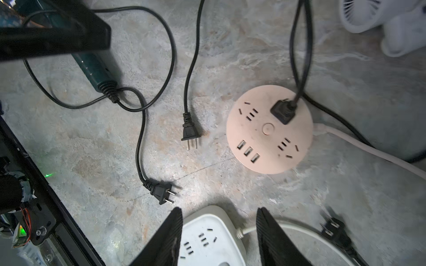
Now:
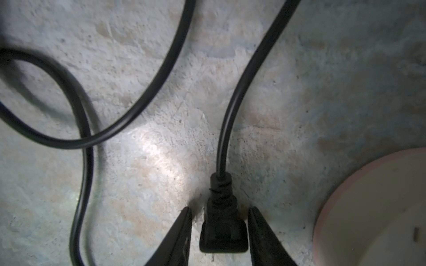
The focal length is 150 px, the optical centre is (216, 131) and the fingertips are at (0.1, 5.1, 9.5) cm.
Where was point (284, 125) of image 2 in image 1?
[207, 94]
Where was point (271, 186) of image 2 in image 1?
[208, 118]
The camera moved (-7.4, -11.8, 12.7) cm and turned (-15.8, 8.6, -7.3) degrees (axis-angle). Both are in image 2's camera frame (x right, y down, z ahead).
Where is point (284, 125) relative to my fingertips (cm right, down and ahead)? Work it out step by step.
Same point in image 1: (207, 94)
Lens distortion: small
Corrected for the turn = (207, 94) rotated by (15.8, -8.6, 7.3) degrees = (190, 42)
Disparity in x = 190 - 284 = -94 px
Pixels from centre = 190 - 216 = -26 px
Depth = (focal length * move right - pixels from centre * move ahead) / disparity = (150 * (-7.4) - (-26) * 12.7) / (-94) = (-1110 - (-330.2)) / (-94) = -779.8 / (-94) = 8.3 cm
Right of the camera = (x - centre x) * depth / focal length = (284 - 216) * 8.3 / 150 = 3.8 cm
Down from the camera = (y - centre y) * depth / focal length = (125 - 131) * 8.3 / 150 = -0.3 cm
From the fingertips = (right, down, depth) - fingertips = (3.8, -0.3, 8.3) - (0.1, 5.1, 9.5) = (3.7, -5.4, -1.2) cm
Is that point where the fingertips would close? no
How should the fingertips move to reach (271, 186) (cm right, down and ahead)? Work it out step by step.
Same point in image 1: (208, 118)
Lens distortion: small
Corrected for the turn = (208, 118) rotated by (15.8, -8.6, 7.3) degrees = (188, 71)
Disparity in y = 71 - 186 = -115 px
Pixels from centre = 71 - 131 = -60 px
Depth = (focal length * move down - pixels from centre * move ahead) / disparity = (150 * (-11.8) - (-60) * 12.7) / (-115) = (-1770 - (-762)) / (-115) = -1008 / (-115) = 8.8 cm
Right of the camera ≈ 3.2 cm
Down from the camera ≈ 3.0 cm
From the fingertips = (right, down, depth) - fingertips = (3.2, 3.0, 8.8) - (0.1, 5.1, 9.5) = (3.1, -2.1, -0.7) cm
Is that point where the fingertips would close? no
